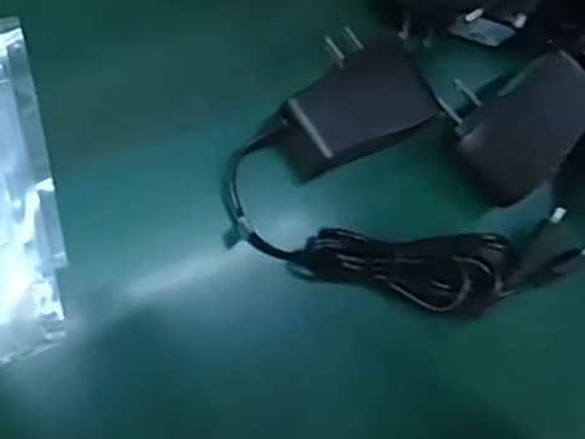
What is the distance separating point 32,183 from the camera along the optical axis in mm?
334

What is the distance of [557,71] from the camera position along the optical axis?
0.384m

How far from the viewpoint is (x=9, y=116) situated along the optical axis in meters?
0.337

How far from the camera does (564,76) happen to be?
0.383 meters

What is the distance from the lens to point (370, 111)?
354mm

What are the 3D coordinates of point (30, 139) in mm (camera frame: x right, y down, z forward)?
(-127, -39, 338)

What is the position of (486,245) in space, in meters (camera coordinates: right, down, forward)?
(0.090, 0.011, 0.382)

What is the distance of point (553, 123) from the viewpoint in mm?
394

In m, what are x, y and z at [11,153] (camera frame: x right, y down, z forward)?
(-0.135, -0.031, 0.333)

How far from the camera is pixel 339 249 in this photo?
35.1cm

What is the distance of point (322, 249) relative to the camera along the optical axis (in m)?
0.349

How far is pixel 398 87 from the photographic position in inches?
14.18
